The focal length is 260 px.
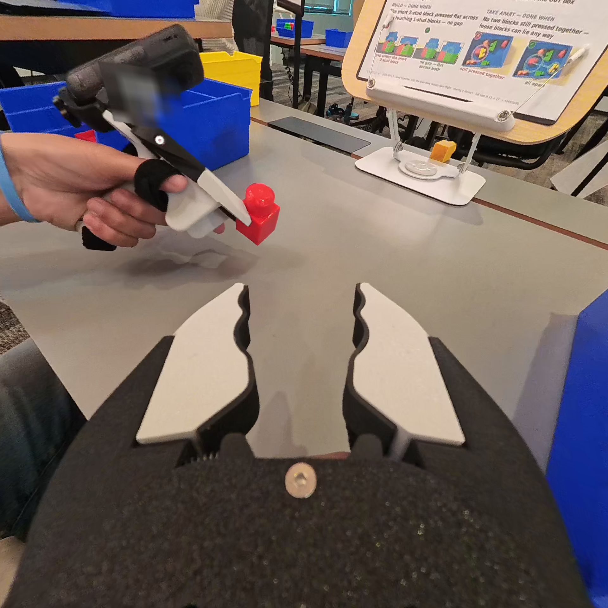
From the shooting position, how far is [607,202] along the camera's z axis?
214.7 centimetres

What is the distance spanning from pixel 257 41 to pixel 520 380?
1.735 m

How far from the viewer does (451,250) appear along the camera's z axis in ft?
1.161

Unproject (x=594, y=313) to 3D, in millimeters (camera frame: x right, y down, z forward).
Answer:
(288, 10, 253)

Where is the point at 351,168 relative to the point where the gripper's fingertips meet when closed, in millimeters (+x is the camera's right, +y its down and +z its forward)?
(95, -259, 363)

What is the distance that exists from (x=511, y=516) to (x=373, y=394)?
0.034m

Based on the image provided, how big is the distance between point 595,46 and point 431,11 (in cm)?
19.9

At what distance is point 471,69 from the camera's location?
1.113 ft

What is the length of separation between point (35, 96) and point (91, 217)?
0.340 meters

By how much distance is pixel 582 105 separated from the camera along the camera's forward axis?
0.299 metres

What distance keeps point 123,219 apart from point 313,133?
1.820 ft

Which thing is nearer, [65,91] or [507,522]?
[507,522]

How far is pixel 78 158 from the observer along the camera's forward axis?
20.1cm

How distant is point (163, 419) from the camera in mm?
64

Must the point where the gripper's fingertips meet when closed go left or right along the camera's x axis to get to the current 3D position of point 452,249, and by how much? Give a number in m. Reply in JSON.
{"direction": "right", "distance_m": 0.207}

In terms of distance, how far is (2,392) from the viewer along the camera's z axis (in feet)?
1.050

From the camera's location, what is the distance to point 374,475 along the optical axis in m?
0.050

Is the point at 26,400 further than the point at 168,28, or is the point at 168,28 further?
the point at 26,400

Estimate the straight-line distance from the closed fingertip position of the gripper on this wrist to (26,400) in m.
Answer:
0.422

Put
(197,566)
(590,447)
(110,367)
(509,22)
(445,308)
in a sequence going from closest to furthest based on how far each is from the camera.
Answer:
(197,566), (590,447), (110,367), (445,308), (509,22)

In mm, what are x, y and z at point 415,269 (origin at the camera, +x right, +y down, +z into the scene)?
(141, -43, 322)

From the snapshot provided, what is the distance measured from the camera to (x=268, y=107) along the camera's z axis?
74.7 cm

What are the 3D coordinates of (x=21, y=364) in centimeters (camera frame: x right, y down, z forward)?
(-38.4, 8.1, 34.6)

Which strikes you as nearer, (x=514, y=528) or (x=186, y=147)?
(x=514, y=528)

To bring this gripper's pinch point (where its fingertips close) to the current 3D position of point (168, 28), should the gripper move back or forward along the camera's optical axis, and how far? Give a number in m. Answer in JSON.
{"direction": "forward", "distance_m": 0.071}

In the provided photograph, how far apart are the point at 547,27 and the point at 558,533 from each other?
506 millimetres

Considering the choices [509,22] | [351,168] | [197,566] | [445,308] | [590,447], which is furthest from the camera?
[351,168]
